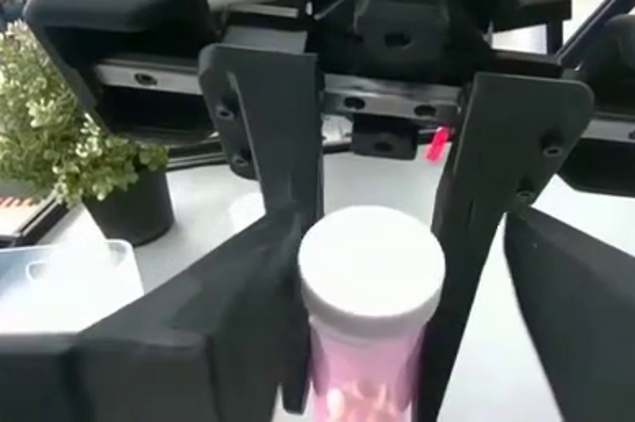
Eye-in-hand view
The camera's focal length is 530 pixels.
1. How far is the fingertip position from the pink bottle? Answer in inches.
1.1
